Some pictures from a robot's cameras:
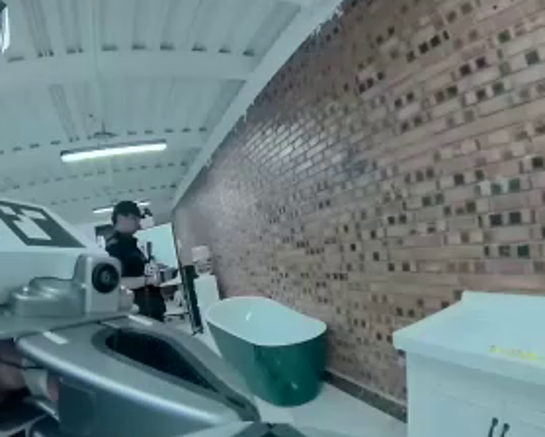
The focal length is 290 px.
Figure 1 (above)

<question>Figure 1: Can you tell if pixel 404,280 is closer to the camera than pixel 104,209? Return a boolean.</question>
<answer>True</answer>
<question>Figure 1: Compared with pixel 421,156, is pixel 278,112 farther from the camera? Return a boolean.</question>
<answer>True</answer>
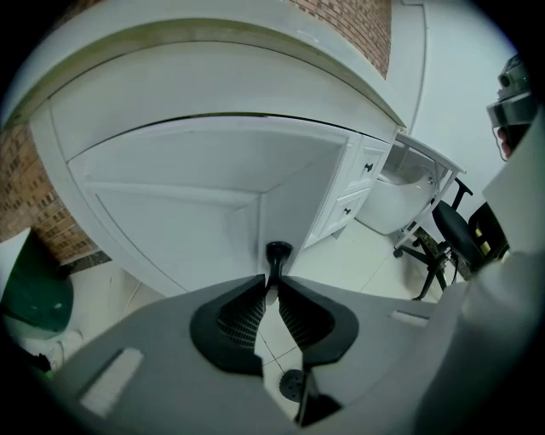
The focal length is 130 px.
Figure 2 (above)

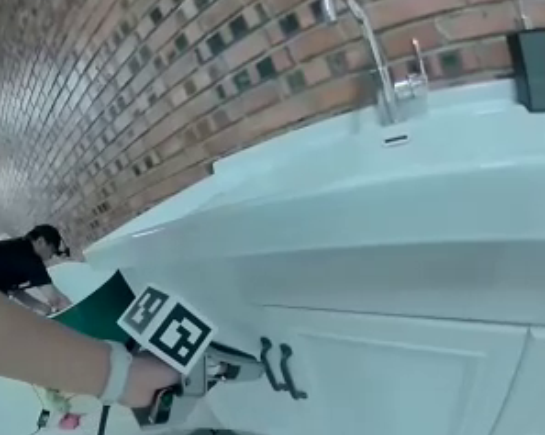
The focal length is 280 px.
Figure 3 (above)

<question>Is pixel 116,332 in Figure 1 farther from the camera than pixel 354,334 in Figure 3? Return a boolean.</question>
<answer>False</answer>
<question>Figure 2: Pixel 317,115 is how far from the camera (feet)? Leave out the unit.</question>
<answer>0.6</answer>
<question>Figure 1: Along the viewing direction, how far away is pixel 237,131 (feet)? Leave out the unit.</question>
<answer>10.0</answer>
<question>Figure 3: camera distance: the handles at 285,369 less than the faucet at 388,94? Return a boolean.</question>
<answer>True</answer>
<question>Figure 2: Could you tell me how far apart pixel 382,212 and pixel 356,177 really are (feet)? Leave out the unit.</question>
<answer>2.2</answer>
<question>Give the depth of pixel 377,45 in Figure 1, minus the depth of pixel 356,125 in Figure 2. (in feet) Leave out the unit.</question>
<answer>3.9</answer>
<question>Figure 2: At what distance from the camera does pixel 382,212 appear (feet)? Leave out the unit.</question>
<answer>2.7</answer>
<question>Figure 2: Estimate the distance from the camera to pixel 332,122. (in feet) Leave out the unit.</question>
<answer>0.7</answer>
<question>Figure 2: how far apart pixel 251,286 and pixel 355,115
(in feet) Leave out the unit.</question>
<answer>1.2</answer>
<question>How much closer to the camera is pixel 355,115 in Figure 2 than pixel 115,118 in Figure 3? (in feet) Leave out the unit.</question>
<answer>2.5</answer>
